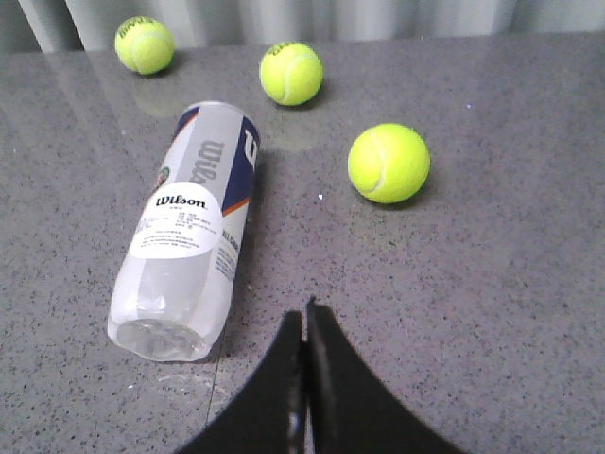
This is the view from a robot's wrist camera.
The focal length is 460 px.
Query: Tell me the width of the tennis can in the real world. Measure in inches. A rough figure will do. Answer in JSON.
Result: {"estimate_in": 3}
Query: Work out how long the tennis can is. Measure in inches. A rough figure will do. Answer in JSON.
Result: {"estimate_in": 8}
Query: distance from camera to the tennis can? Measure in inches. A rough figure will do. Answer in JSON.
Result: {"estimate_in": 12}
